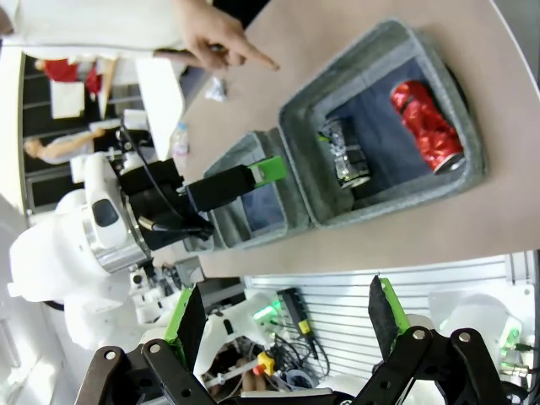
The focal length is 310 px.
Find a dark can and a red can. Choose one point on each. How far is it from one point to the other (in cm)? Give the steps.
Dark can: pixel (336, 131), depth: about 47.4 cm
Red can: pixel (435, 137), depth: about 33.0 cm
Gap across the image: about 10.2 cm
Depth gap = 47.4 - 33.0 = 14.4 cm
Distance = sqrt(gap across the image^2 + depth gap^2) = sqrt(10.2^2 + 14.4^2) = 17.6 cm
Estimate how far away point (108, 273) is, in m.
0.305
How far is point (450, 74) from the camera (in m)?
0.337
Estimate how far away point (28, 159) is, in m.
4.738
